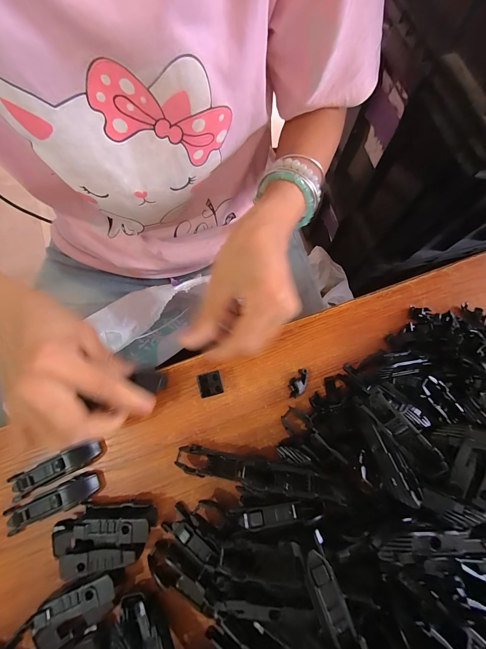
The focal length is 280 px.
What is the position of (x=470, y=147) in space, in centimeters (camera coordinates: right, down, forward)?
(27.9, -21.7, 33.3)

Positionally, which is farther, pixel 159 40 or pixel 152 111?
pixel 152 111

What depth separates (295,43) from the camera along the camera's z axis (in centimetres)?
20.1

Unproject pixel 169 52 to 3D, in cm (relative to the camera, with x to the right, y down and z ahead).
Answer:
(-4.3, -15.9, 15.9)

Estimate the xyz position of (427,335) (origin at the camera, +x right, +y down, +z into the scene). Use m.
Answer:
(0.163, 0.010, 0.243)

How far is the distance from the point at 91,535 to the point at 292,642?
0.15m

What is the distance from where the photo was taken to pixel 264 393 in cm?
24.6

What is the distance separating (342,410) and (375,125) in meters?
0.54

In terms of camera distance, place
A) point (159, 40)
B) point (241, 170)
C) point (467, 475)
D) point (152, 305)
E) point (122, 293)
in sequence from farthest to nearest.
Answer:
point (122, 293) > point (152, 305) > point (241, 170) > point (467, 475) > point (159, 40)

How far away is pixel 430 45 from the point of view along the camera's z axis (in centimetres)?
34.2

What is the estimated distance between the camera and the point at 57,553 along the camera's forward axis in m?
0.20

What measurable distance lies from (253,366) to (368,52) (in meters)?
0.28

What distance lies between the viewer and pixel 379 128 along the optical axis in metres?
0.48

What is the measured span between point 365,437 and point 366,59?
1.020 feet

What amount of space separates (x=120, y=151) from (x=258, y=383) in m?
0.22

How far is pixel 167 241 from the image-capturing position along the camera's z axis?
1.096ft

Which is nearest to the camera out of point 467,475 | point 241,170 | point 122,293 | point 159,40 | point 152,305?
point 159,40

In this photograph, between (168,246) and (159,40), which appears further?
(168,246)

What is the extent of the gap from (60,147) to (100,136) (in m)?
0.03

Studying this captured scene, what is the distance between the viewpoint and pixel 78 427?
18.5cm

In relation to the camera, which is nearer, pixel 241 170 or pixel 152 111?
pixel 152 111

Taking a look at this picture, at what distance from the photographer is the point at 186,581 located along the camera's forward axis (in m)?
0.20

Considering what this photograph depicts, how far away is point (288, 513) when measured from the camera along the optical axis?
19.7 centimetres
